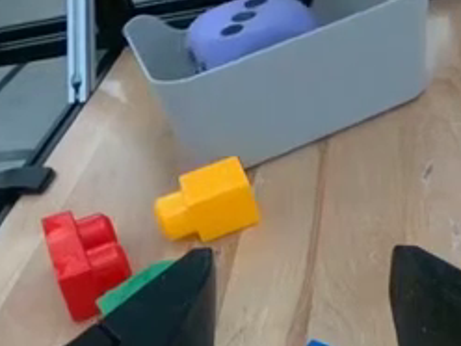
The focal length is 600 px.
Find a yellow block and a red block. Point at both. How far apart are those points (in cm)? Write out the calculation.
Yellow block: at (209, 198), depth ≈ 34.5 cm
Red block: at (82, 257), depth ≈ 32.6 cm
Difference across the image ≈ 7.5 cm
Depth difference = 34.5 − 32.6 = 1.9 cm
Total distance = √(difference across the image² + depth difference²) = √(7.5² + 1.9²) = 7.7 cm
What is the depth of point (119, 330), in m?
0.072
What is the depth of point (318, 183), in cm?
37.8
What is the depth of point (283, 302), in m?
0.307
